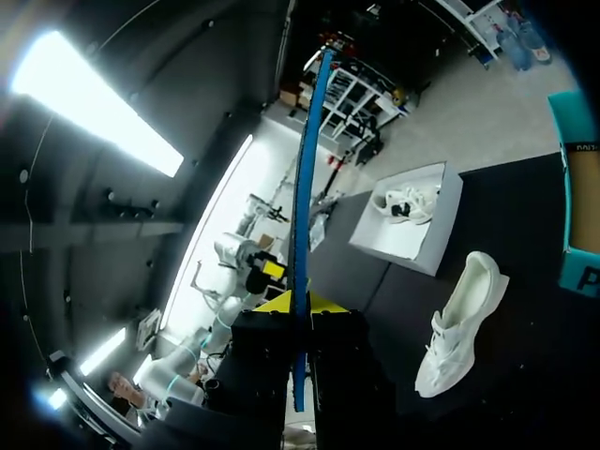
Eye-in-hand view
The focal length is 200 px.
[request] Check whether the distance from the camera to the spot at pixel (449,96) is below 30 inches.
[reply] no
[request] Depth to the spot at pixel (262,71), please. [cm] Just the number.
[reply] 349.1
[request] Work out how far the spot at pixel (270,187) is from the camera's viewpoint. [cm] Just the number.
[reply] 475.3
